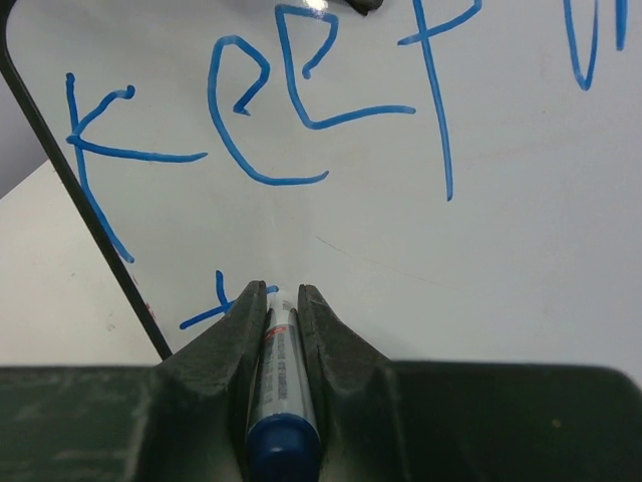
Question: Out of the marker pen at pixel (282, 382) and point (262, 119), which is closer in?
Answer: It looks like the marker pen at pixel (282, 382) is nearer.

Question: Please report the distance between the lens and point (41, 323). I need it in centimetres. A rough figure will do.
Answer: Around 39 centimetres.

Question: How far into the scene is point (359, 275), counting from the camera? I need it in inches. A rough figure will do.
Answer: 8 inches or so.

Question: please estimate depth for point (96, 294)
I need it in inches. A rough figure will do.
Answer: It's 16 inches away.

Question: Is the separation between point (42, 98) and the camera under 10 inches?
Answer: yes

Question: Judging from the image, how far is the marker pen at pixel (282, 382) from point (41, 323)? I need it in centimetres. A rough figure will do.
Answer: About 40 centimetres, straight-line.

